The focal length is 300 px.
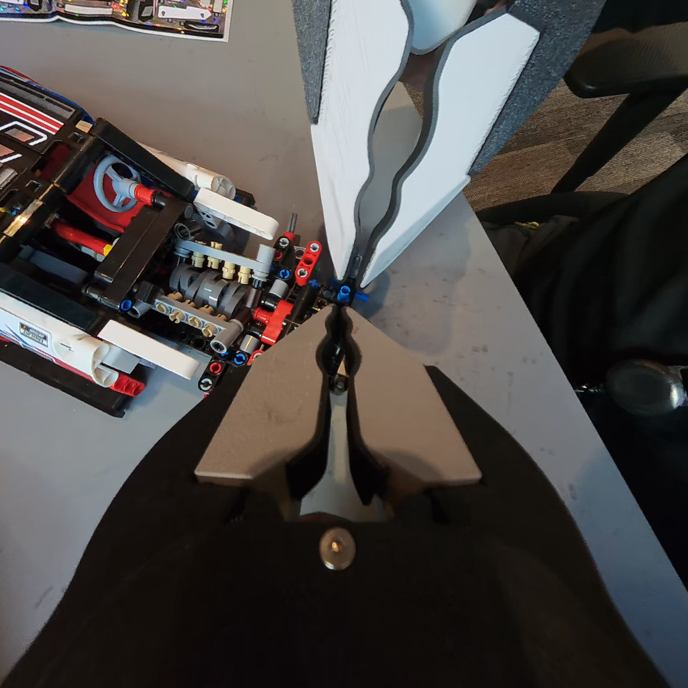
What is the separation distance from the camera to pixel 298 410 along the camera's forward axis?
0.081m

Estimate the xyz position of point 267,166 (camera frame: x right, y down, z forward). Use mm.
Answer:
(-52, -119, 200)

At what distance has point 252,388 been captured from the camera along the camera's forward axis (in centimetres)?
8.7

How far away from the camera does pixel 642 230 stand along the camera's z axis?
7.67 inches

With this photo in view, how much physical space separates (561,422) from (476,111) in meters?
0.165

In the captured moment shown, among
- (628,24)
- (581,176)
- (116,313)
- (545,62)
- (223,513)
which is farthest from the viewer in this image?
(581,176)

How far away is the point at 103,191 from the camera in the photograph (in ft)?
0.411

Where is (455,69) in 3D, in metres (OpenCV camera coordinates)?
(0.036, -0.089, 0.097)

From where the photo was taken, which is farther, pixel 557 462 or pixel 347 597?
pixel 557 462

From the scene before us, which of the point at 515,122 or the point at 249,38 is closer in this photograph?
the point at 515,122

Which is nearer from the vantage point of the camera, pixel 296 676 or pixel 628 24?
pixel 296 676

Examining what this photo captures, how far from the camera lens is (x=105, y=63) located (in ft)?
0.683

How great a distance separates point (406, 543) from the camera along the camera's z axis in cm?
5.1

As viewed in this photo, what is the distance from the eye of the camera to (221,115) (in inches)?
8.15

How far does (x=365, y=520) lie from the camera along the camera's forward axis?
0.151 meters

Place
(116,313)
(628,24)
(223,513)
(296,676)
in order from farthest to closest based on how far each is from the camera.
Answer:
(628,24) > (116,313) > (223,513) > (296,676)

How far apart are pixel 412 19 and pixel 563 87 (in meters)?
1.770

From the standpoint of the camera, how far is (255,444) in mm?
71

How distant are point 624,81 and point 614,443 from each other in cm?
35.5

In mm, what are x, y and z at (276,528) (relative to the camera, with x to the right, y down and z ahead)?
(-12, 32, 53)

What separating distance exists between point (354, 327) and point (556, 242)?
229mm

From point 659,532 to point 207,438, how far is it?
24.1 centimetres

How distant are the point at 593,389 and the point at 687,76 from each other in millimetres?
370
